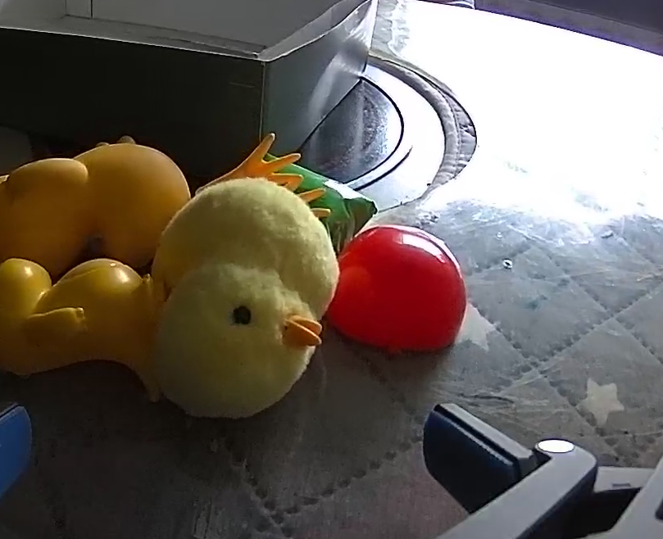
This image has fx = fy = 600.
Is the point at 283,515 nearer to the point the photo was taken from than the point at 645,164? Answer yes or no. yes
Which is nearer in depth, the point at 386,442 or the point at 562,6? the point at 386,442
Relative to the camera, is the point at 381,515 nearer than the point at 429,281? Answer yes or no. yes
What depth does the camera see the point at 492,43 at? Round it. 0.54 metres
